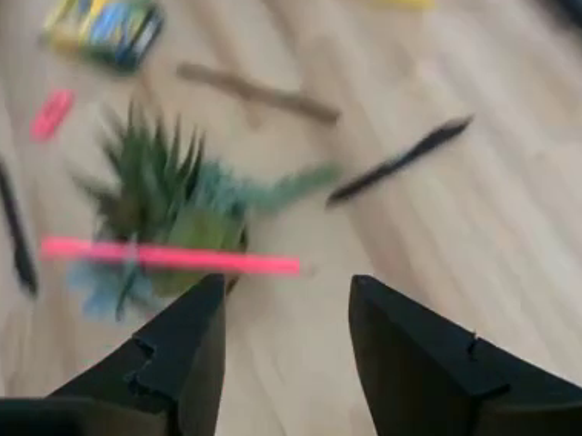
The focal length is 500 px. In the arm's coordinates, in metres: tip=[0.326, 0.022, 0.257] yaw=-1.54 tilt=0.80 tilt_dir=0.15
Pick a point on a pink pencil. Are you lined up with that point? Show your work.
Pink pencil: pixel (200, 260)
Spot straight below the gripper: (305, 394)
Error right in the picture ~ -0.064 m
Error up in the picture ~ 0.076 m
Picture right, in the arm's axes = (cos(yaw), sin(yaw)) = (cos(-1.54), sin(-1.54)) = (0.031, -1.000)
Picture up, in the arm's axes = (-sin(yaw), cos(yaw)) = (1.000, 0.031)
Move = error right * picture right + error up * picture up = -0.064 * (0.031, -1.000) + 0.076 * (1.000, 0.031) = (0.074, 0.066) m
Goal = tip + move = (0.326, 0.022) + (0.074, 0.066) = (0.400, 0.088) m
Length of the move = sqrt(0.074**2 + 0.066**2) = 0.099 m
Lined up (within 0.02 m)? 0.099 >= 0.02, so no
